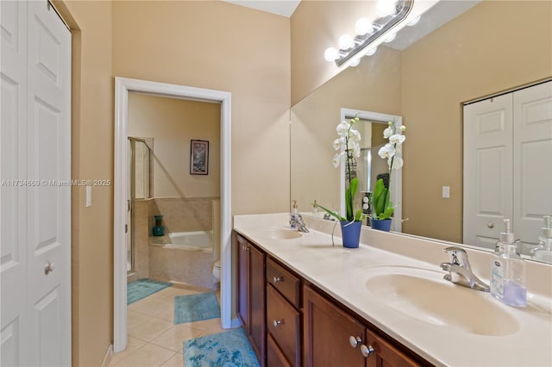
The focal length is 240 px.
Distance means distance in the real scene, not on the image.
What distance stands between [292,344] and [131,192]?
277 cm

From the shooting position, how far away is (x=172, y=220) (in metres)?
3.44

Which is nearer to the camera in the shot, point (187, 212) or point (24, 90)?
point (24, 90)

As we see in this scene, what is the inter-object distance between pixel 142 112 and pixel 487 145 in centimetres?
370

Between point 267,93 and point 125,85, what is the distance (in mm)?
1125

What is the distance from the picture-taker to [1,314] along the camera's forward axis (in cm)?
72

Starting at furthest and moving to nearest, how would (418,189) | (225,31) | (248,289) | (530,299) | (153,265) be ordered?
(153,265), (225,31), (248,289), (418,189), (530,299)

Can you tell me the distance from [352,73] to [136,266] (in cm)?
316

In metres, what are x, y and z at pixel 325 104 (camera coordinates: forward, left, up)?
(1.85, -0.38, 0.61)

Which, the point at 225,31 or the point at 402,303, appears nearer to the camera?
the point at 402,303

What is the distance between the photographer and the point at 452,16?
1.00m

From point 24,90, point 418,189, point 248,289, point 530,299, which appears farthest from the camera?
point 248,289

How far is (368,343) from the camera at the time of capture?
64cm

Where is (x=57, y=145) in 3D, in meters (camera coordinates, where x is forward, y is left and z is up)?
(1.05, 0.96, 0.17)

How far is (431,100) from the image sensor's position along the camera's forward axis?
3.56 ft

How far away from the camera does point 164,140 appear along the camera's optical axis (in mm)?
3455

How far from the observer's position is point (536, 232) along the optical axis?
77 centimetres

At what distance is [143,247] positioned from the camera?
303cm

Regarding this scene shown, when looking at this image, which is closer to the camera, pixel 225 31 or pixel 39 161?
pixel 39 161

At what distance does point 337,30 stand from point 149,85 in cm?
143

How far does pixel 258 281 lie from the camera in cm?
150

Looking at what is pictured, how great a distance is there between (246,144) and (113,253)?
129 centimetres

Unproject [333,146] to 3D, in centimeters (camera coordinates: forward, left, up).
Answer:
(175, -42, 27)
